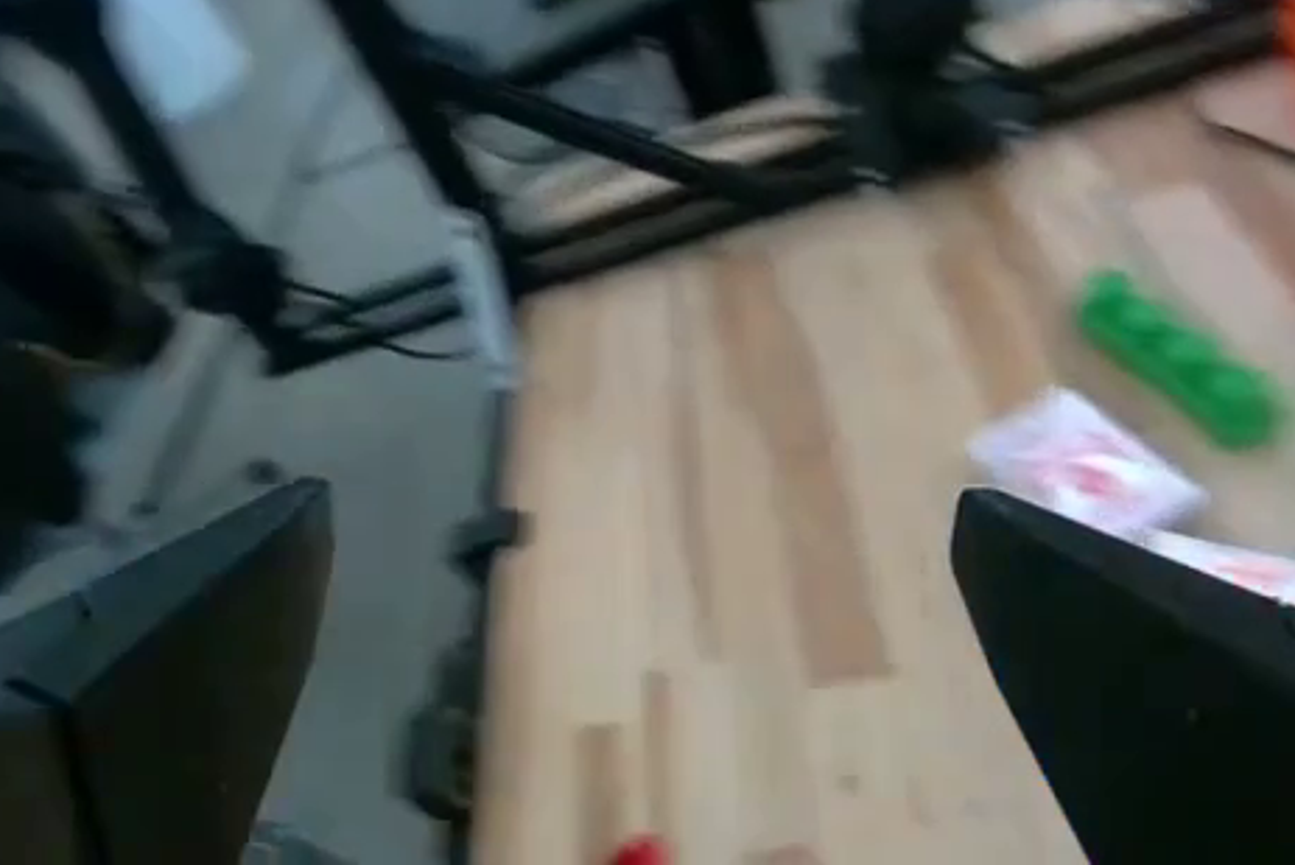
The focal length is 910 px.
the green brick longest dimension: 12 cm
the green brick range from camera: 51 cm
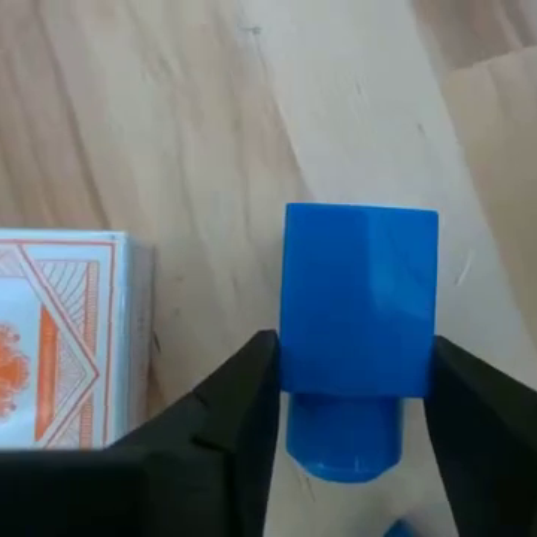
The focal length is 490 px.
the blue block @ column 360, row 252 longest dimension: 6 cm
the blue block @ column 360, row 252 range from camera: 10 cm
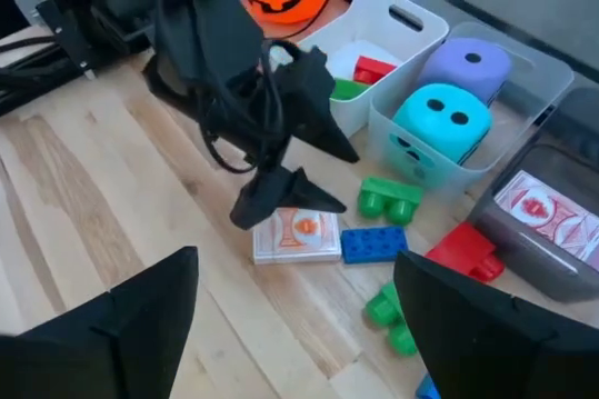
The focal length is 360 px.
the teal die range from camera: 37 cm
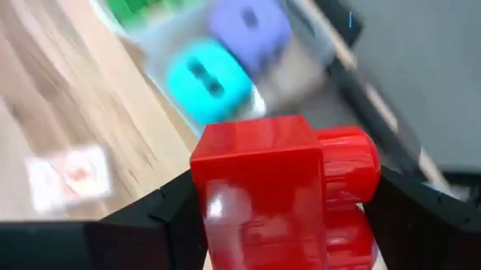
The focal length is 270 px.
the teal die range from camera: 30 cm
